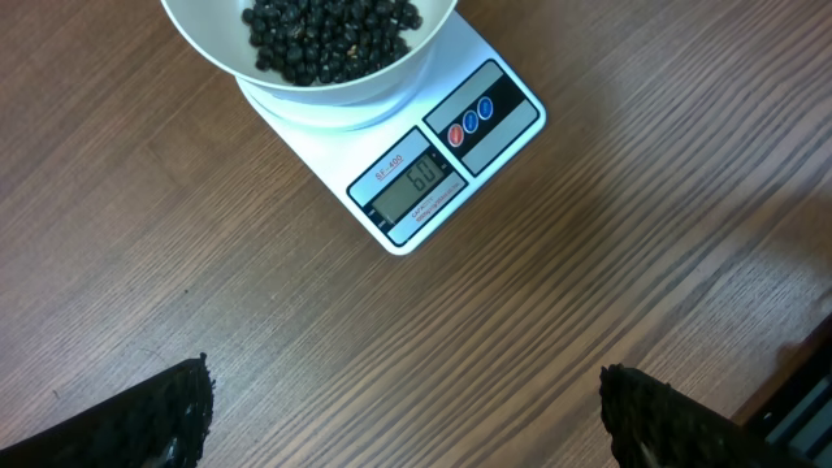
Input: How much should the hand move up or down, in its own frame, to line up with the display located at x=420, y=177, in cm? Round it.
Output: 2 centimetres down
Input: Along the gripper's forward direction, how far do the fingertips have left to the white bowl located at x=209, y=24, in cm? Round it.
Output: Roughly 20 centimetres
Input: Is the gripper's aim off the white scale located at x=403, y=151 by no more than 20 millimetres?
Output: Yep
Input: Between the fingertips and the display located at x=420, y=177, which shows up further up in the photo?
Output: The display located at x=420, y=177
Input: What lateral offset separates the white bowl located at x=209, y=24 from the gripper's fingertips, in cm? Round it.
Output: 12 centimetres to the left
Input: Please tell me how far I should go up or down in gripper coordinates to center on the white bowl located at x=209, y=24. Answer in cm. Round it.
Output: 8 centimetres up
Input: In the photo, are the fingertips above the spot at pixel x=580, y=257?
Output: Nope
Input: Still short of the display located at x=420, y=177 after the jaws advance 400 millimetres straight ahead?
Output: Nope
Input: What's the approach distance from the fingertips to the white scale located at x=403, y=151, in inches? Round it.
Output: Roughly 9 inches
